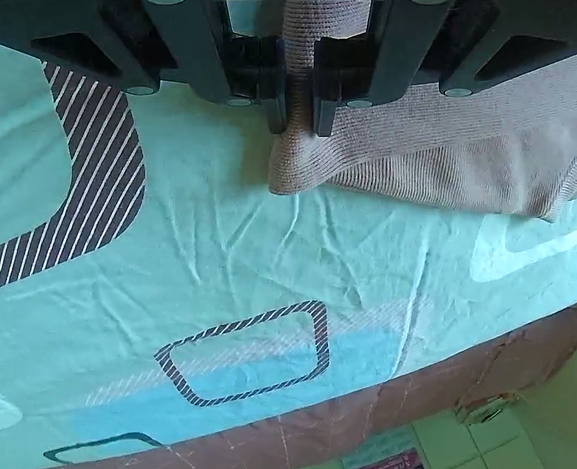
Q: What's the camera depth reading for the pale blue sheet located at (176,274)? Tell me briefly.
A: The pale blue sheet located at (176,274) sits 20.6 centimetres from the camera.
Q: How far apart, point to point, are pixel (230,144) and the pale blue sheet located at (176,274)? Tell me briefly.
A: Pixel (230,144) and the pale blue sheet located at (176,274) are 7.3 centimetres apart.
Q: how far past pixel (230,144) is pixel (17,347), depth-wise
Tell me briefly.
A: Depth-wise, pixel (17,347) exceeds pixel (230,144) by 4.3 centimetres.
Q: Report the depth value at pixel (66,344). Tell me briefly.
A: The estimated depth of pixel (66,344) from the camera is 21.7 centimetres.
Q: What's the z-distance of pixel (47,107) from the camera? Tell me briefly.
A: In this image, the depth of pixel (47,107) is roughly 13.0 centimetres.
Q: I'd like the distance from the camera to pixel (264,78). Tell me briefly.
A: Pixel (264,78) appears at a camera distance of 10.1 centimetres.
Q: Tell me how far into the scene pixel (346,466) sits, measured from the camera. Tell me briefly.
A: The estimated depth of pixel (346,466) from the camera is 204.0 centimetres.
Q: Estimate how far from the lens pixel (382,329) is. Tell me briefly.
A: From the lens, pixel (382,329) is about 30.3 centimetres away.
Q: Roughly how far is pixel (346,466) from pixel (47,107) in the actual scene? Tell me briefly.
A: The distance from pixel (346,466) to pixel (47,107) is 228.3 centimetres.
